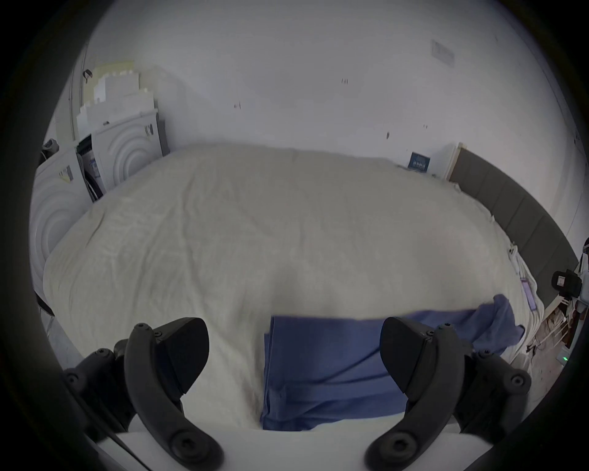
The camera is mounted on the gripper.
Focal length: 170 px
Seen from the camera, of the point at (367, 122) and the point at (216, 235) the further one is the point at (367, 122).
For the point at (406, 190) versus the point at (197, 147), closer to the camera is the point at (406, 190).
Between the point at (211, 197) and the point at (216, 235), the distance is 167mm.
From where the picture was taken, the point at (363, 271) is about 311mm away.
Depth comparison of the point at (287, 242) and the point at (211, 197): the farther is the point at (211, 197).
The direct distance between the point at (363, 271) and the point at (367, 122) works out to 1005mm.
The distance from the point at (197, 147) to the point at (406, 190) is 1182mm.
